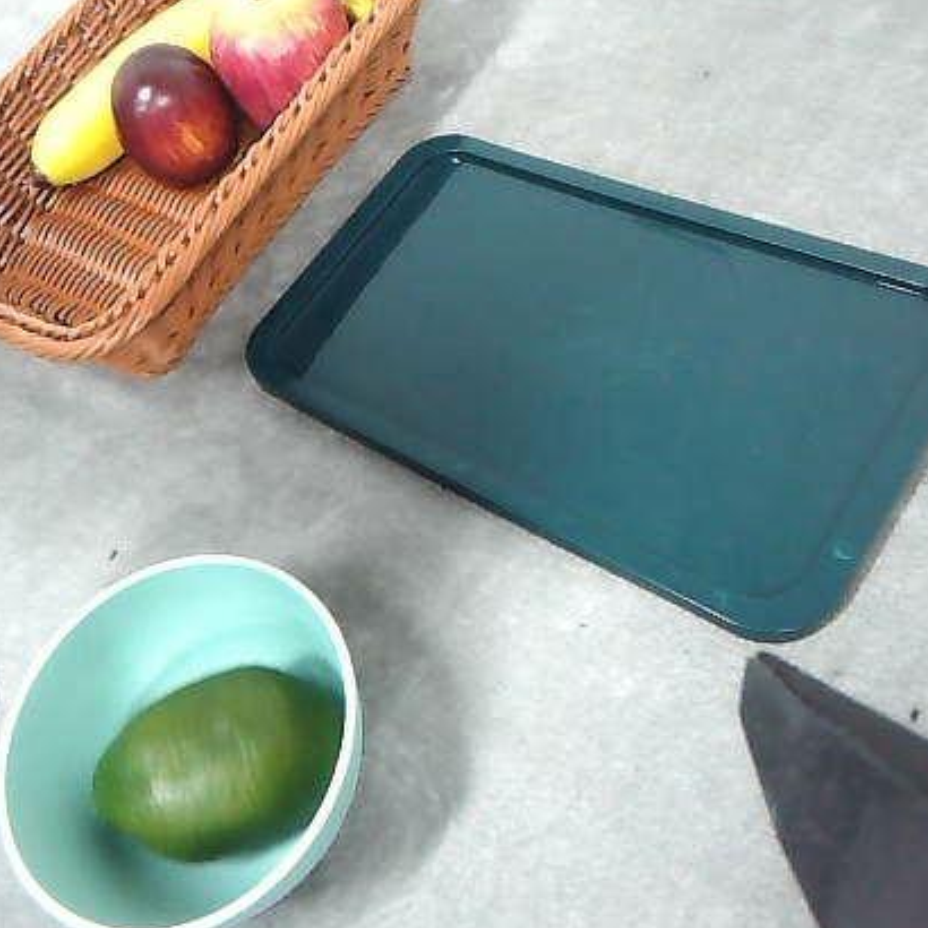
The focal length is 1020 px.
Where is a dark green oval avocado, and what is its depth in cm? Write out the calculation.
Position in the image: (218, 759)
Opposite edges: (200, 680), (242, 849)
Size in pixels = sqrt((242 - 200)**2 + (849 - 680)**2) = 174 px
Physical size ~ 5.3 cm
Depth = focal length * physical size / size in pixels = 1020 * 5.3 / 174 = 31.1 cm
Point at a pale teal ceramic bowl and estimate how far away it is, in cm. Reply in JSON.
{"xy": [306, 675], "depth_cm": 35.2}
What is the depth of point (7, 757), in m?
0.32
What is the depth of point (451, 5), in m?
0.57
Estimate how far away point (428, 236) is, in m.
0.48
